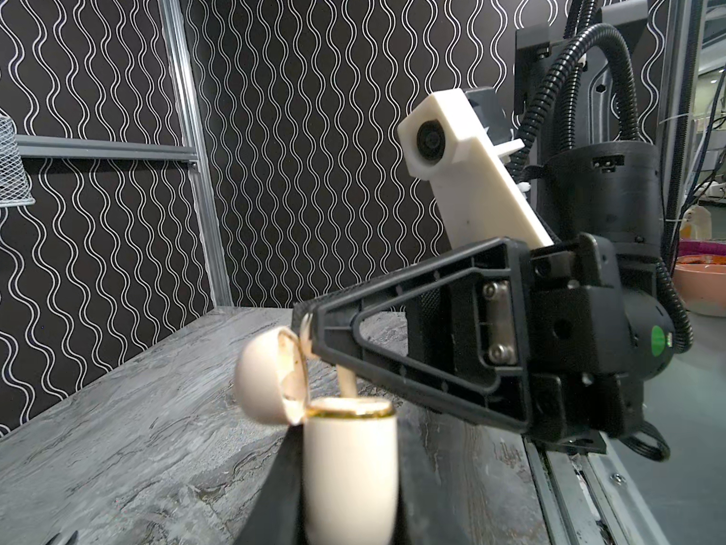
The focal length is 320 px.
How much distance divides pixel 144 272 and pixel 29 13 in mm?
469

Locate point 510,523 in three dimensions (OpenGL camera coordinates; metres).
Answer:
(0.037, -0.058, -0.084)

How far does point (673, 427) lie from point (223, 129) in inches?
39.00

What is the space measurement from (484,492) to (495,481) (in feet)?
0.99

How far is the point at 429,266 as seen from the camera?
0.378ft

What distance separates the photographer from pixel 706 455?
353mm

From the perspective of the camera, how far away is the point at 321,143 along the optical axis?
0.75 metres

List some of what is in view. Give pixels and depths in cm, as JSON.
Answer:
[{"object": "purple packet", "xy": [720, 248], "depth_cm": 69.5}, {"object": "pink bowl", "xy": [711, 287], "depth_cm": 59.9}]

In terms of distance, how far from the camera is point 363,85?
2.236 feet

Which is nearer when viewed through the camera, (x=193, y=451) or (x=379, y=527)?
(x=379, y=527)

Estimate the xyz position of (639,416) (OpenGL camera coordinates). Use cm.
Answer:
(9.0, -4.3, -10.9)

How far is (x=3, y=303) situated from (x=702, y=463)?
3.068ft

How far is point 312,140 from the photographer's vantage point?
2.462ft

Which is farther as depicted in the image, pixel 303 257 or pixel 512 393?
pixel 303 257

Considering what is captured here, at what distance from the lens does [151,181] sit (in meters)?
0.73

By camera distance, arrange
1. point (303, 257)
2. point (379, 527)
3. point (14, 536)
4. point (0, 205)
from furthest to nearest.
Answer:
1. point (303, 257)
2. point (0, 205)
3. point (14, 536)
4. point (379, 527)

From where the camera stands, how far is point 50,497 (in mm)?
360

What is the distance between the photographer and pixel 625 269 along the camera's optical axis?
17.3 centimetres
